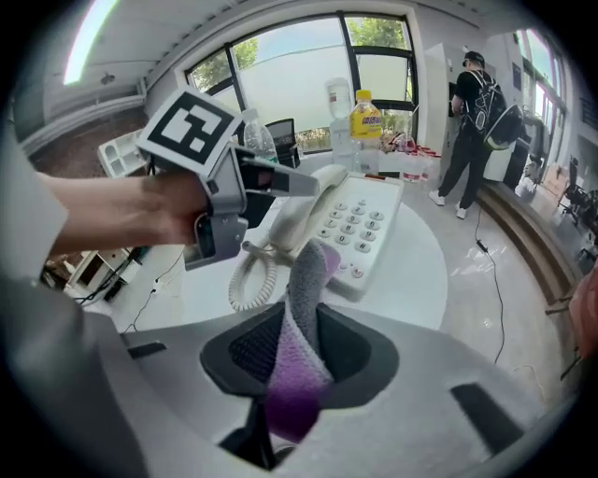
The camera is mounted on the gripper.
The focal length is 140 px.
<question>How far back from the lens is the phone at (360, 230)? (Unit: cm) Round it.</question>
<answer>~18 centimetres</answer>
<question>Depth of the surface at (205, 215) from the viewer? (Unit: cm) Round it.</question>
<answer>~12 centimetres</answer>
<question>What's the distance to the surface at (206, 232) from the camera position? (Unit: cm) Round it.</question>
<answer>~12 centimetres</answer>
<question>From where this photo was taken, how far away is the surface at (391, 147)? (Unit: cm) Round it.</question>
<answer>~164 centimetres</answer>
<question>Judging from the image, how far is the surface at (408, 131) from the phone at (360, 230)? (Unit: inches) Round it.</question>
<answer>~105 inches</answer>
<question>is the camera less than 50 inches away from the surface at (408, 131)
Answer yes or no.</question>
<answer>No</answer>
